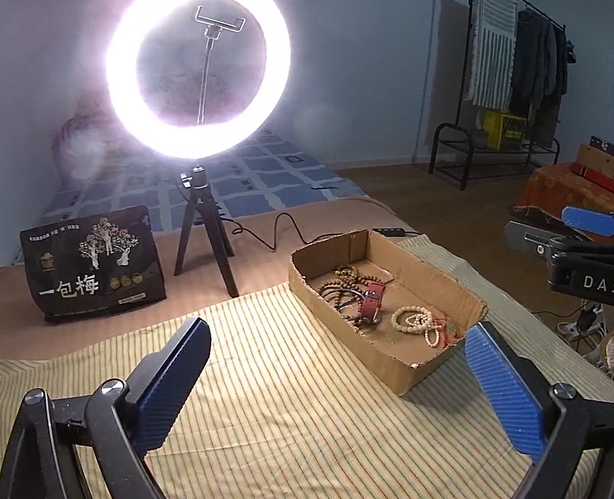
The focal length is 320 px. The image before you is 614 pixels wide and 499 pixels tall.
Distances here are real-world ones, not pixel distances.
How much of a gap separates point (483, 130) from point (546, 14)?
1694 millimetres

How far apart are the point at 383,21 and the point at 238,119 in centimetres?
179.3

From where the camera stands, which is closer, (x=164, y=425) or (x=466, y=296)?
(x=164, y=425)

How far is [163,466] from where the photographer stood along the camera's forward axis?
0.25m

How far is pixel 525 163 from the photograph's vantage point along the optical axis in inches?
100.32

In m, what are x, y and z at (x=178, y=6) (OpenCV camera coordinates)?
(-0.166, -0.291, 0.282)

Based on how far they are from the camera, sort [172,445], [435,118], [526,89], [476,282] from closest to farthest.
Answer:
[172,445] → [476,282] → [526,89] → [435,118]

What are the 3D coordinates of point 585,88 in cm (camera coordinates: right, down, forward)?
(254.4, -146.6, 178.2)

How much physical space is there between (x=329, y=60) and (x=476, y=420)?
1874 millimetres

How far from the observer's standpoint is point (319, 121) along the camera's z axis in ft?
5.98

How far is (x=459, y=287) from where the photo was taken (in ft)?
1.38

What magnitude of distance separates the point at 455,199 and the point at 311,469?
1.76 m

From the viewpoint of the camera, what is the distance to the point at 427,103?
203.6 centimetres

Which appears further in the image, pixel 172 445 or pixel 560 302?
pixel 560 302

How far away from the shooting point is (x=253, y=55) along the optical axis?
38.7 centimetres

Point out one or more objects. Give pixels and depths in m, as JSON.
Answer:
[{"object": "dark beads", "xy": [342, 286], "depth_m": 0.492}, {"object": "cardboard tray", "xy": [443, 284], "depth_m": 0.445}, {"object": "striped cloth", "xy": [283, 423], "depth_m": 0.312}]

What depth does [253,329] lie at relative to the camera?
43.2 cm

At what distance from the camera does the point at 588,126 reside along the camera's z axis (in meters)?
1.89
